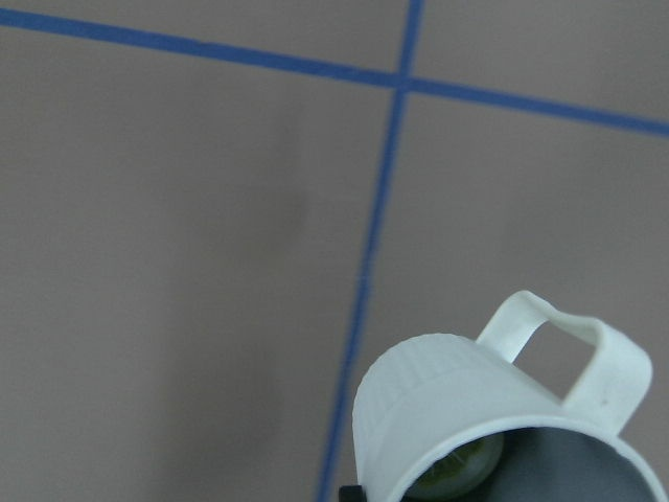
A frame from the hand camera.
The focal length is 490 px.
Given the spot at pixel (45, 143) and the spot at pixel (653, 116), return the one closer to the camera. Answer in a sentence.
The closer one is the spot at pixel (45, 143).
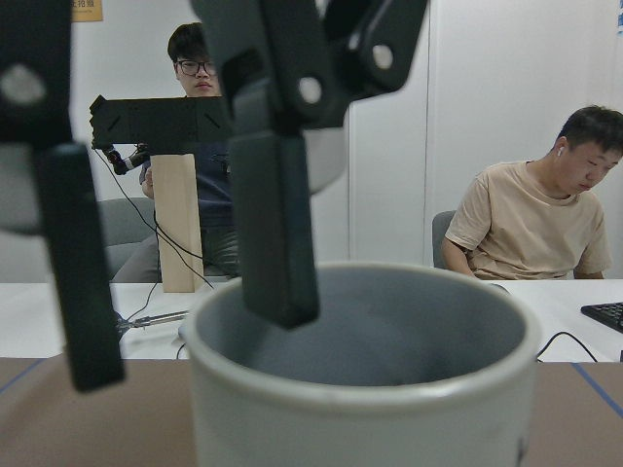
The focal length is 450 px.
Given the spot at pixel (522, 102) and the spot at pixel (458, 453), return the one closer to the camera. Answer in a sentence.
The closer one is the spot at pixel (458, 453).
